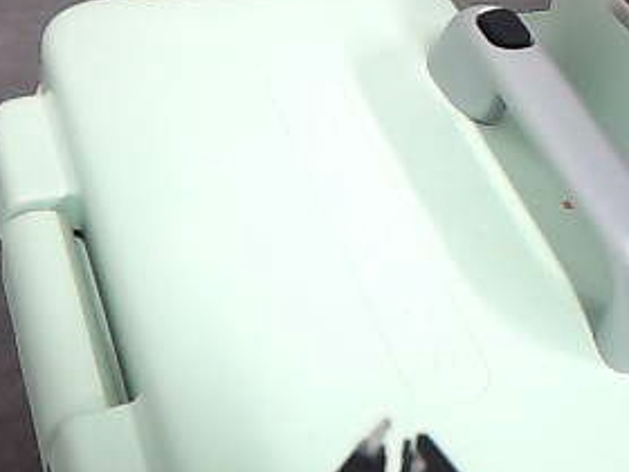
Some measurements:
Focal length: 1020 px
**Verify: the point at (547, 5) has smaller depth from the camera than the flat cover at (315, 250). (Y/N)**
N

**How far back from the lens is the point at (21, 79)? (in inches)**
About 18.8 inches

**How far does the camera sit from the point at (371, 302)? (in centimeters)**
About 30.9 centimeters

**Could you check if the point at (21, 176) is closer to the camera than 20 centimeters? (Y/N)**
N

